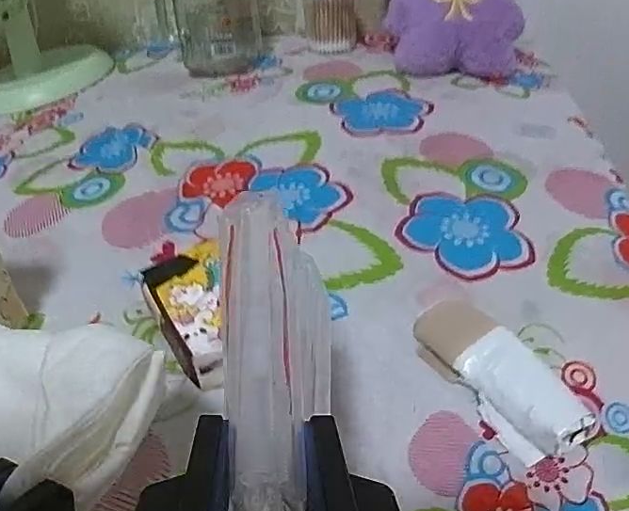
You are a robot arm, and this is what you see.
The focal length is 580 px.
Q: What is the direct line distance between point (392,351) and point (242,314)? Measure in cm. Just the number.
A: 13.9
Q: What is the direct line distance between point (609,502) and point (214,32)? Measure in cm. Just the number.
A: 50.7
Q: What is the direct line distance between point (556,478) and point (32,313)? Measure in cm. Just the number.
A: 27.5
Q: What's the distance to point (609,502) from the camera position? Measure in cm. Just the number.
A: 19.1
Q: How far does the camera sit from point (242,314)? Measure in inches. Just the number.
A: 5.3
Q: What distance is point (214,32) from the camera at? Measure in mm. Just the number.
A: 531
